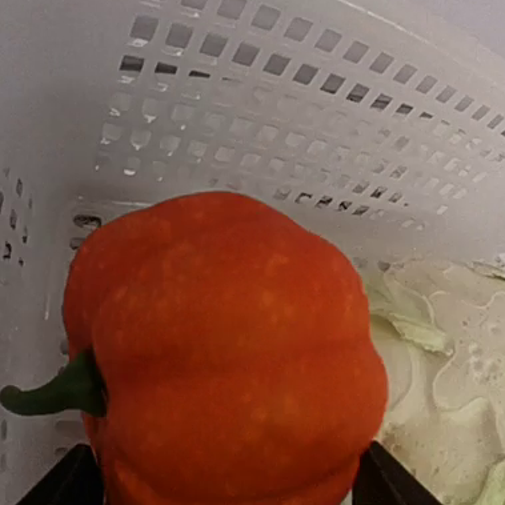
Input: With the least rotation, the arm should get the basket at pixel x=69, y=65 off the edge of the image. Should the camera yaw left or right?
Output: Right
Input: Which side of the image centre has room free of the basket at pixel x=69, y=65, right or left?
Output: Right
